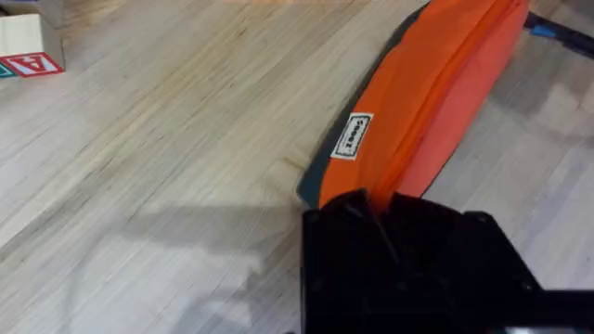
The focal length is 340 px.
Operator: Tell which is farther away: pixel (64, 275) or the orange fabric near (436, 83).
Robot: pixel (64, 275)
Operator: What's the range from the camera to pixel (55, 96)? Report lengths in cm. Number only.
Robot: 25.6
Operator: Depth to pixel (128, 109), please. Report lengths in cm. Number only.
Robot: 26.2
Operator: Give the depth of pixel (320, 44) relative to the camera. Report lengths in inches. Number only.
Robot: 11.7
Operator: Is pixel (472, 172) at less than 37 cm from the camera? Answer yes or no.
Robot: yes
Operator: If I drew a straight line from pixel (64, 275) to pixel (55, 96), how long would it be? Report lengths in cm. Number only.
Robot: 13.2
